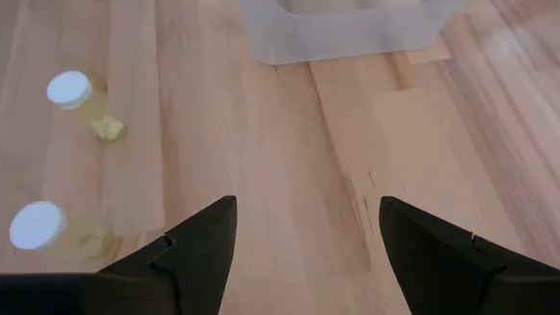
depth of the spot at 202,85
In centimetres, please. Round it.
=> The depth is 28 cm.
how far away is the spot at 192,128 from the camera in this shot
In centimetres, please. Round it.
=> Looks like 26 cm.
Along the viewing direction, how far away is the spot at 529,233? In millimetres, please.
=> It's about 223 mm away.
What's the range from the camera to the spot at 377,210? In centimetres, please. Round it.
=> 23 cm or so.
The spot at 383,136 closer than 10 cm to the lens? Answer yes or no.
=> No.
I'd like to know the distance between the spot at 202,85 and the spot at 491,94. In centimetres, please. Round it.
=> I'd say 26 cm.
